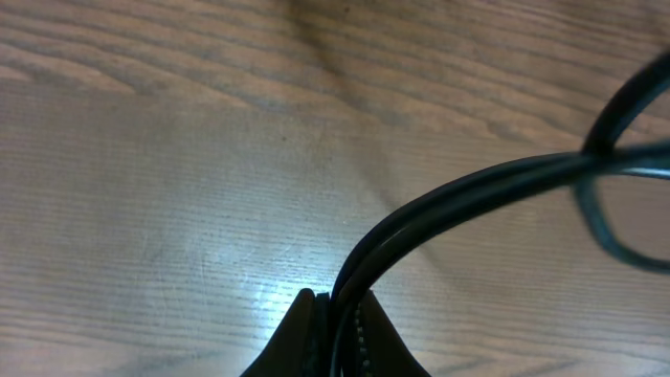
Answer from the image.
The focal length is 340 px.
1. the depth at point (194, 109) in cm?
22.1
2. the depth at point (511, 312) in cm?
27.8
3. the depth at point (127, 145) in cm?
22.1
4. the depth at point (284, 145) in cm?
23.2
